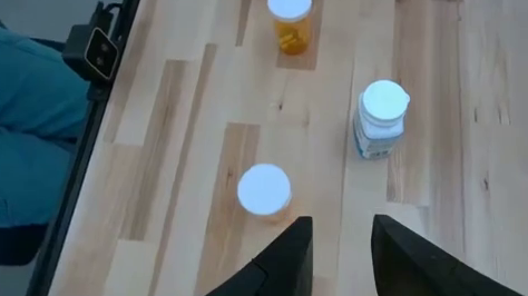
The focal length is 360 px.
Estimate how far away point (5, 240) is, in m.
0.579
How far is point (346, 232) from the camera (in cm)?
36.2
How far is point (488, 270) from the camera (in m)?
0.346
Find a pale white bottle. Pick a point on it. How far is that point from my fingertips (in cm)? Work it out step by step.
Where the fingertips would meet: pixel (342, 232), depth ≈ 10.9 cm
Pale white bottle: pixel (384, 99), depth ≈ 31.2 cm
Ahead = object depth − fingertip depth = 31.2 − 10.9 = 20.3 cm
Right of the fingertips ≈ 5.6 cm
Down from the fingertips ≈ -8.0 cm
Straight-line distance = √(ahead² + right² + down²) = √(20.3² + 5.6² + (-8.0)²) = 22.5 cm
